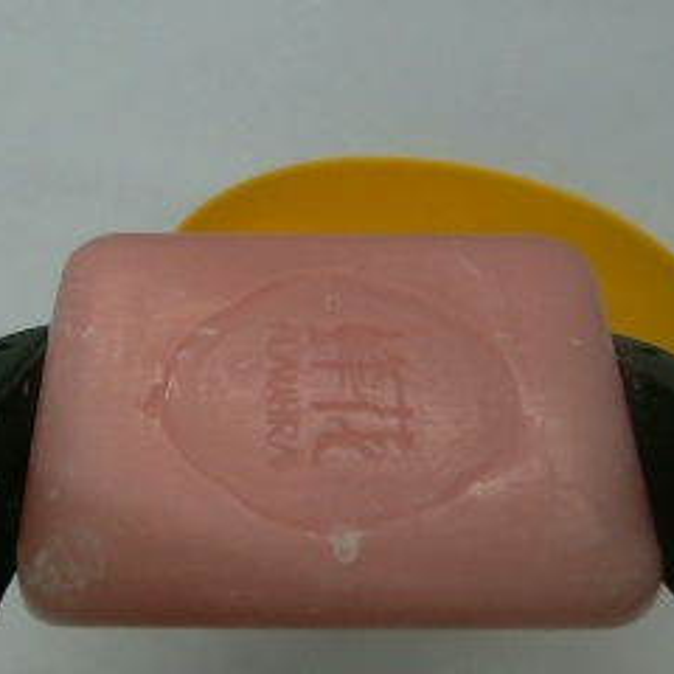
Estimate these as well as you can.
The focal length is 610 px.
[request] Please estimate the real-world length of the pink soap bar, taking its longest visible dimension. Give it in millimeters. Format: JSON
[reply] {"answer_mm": 75}
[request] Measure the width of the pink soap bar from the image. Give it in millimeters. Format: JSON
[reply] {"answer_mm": 50}
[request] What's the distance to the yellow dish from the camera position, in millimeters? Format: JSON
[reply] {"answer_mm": 160}
